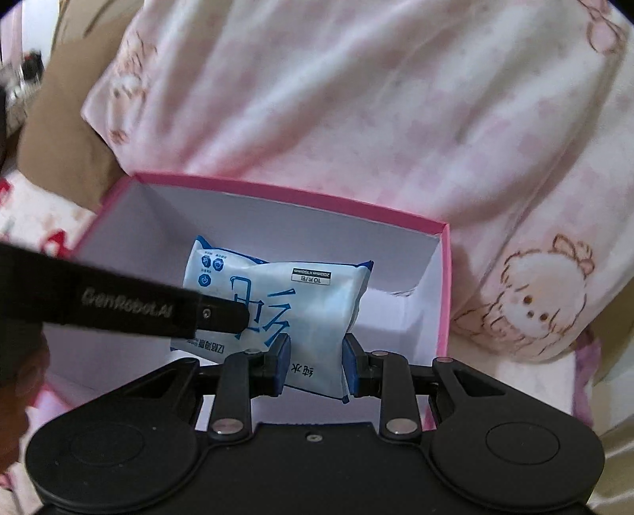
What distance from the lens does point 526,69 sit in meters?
0.111

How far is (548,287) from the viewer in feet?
0.556

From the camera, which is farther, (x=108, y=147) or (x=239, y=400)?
(x=108, y=147)

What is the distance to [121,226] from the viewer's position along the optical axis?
0.223m

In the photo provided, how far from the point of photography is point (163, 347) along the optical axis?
9.56 inches

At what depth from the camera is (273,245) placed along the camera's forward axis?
0.255 m

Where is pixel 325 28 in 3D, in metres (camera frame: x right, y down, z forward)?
(0.009, -0.179, 0.158)

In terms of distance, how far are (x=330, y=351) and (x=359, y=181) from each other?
0.142m

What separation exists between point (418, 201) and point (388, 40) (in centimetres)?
11.8

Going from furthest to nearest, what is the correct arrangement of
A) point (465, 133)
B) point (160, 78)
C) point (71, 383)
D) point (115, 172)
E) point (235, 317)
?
point (115, 172)
point (160, 78)
point (71, 383)
point (465, 133)
point (235, 317)

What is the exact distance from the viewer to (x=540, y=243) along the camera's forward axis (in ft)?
0.539

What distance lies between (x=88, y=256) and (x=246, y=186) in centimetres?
14.7

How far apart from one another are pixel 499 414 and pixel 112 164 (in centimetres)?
42.2

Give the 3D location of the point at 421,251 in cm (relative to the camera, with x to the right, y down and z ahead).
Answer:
(7.7, -1.7, 19.9)

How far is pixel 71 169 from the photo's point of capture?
0.337 m

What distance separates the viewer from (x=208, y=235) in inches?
10.93

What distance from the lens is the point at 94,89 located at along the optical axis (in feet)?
0.853

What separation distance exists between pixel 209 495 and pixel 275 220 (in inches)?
8.12

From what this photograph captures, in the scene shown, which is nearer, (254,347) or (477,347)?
(254,347)

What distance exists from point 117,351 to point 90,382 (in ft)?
0.142

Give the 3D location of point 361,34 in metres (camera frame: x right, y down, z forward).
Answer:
(0.033, -0.165, 0.150)

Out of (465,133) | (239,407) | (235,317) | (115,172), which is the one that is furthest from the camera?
(115,172)

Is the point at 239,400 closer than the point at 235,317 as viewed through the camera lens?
Yes
